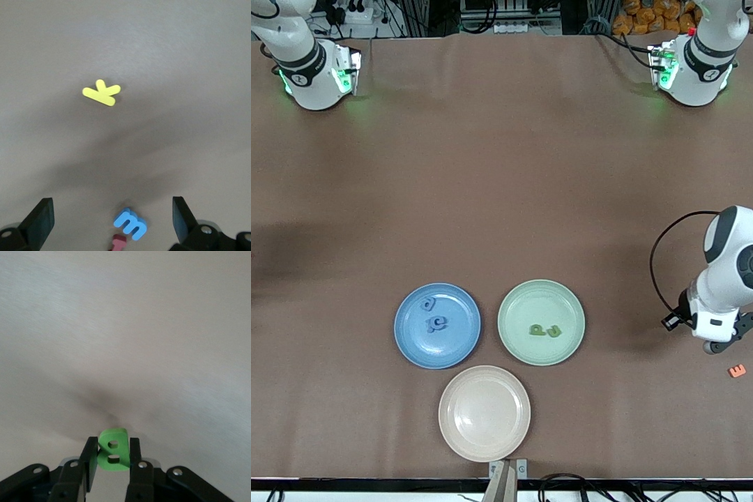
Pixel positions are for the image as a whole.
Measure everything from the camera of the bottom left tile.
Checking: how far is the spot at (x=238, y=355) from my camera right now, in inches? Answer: 6.9 inches from the camera.
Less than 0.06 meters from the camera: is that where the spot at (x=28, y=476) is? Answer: No
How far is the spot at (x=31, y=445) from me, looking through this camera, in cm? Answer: About 17.7 centimeters from the camera.
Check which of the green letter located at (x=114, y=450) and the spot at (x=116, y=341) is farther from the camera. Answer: The spot at (x=116, y=341).
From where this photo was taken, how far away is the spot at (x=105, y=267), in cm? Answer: Looks like 16.1 centimeters.
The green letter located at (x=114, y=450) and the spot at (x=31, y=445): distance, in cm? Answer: Roughly 8.1 centimeters in a straight line.
